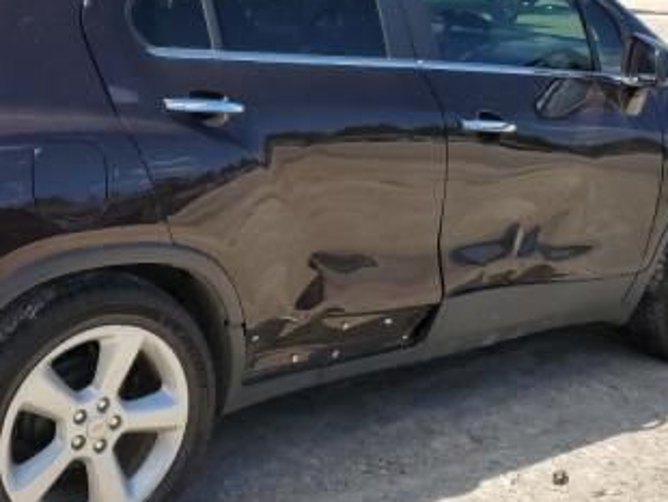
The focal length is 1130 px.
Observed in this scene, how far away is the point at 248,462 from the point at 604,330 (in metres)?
2.11

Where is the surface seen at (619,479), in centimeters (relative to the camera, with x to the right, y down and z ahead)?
(90, 73, 380)

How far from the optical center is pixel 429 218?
3585 mm

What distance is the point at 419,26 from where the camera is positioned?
11.8ft

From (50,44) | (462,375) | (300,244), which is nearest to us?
(50,44)

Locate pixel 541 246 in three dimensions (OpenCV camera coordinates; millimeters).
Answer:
(706, -18, 3992)

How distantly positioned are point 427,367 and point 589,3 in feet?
4.94

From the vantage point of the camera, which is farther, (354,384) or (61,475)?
(354,384)

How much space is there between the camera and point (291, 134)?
10.4ft

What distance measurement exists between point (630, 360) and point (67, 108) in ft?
9.60

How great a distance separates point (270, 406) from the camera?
4.10 metres

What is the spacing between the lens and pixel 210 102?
2.97 meters

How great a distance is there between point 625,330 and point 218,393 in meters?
2.22

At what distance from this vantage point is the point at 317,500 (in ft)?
11.4

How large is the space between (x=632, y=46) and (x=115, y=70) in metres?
2.17

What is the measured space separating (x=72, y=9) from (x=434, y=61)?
50.1 inches

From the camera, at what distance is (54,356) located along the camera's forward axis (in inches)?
110

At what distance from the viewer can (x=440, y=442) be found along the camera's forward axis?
393cm

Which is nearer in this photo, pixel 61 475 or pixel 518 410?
pixel 61 475

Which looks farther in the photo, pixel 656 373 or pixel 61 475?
pixel 656 373

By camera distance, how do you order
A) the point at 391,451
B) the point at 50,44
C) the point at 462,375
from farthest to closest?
the point at 462,375 → the point at 391,451 → the point at 50,44

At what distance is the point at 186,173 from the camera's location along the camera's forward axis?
9.53 ft

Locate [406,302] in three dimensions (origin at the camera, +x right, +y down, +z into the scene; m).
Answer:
(0.22, 0.16, 3.62)
